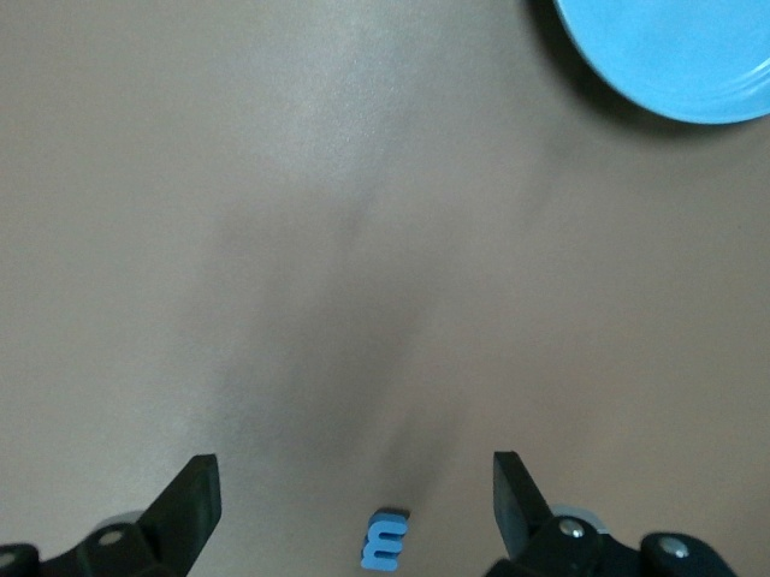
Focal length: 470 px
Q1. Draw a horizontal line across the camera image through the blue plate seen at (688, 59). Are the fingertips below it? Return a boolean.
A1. true

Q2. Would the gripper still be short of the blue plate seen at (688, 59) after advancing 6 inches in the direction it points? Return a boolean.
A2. false

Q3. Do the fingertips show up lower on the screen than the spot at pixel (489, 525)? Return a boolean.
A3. false

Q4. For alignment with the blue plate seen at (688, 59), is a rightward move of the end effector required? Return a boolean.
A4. true

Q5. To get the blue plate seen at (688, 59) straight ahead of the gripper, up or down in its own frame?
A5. up

